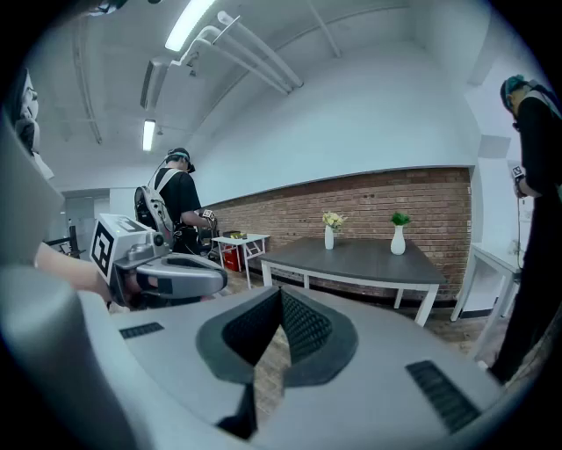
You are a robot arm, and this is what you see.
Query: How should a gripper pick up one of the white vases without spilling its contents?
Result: Grip it gently around the body and lift it slowly while keeping it upright.
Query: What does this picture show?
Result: A wide-angle view over a gripper shows a room with a brick and white wall, tables, plants in vases, and people wearing headgear and dark clothes.
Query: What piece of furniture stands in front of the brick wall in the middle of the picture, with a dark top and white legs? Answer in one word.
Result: Table
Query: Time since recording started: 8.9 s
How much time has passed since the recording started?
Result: The recording started 8.9 seconds ago.
Query: Which one is closer up, point [337, 177] or the flower vase @ [329, 235]?
Result: The flower vase @ [329, 235]
